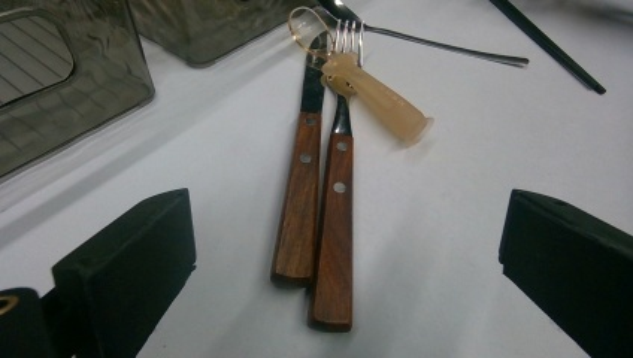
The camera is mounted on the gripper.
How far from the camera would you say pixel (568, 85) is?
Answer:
It's roughly 25.5 cm from the lens.
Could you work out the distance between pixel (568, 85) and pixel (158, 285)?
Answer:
Close to 31.3 cm.
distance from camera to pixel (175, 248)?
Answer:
The camera is 7.9 cm from pixel (175, 248).
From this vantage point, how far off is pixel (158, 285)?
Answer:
About 7.2 cm.
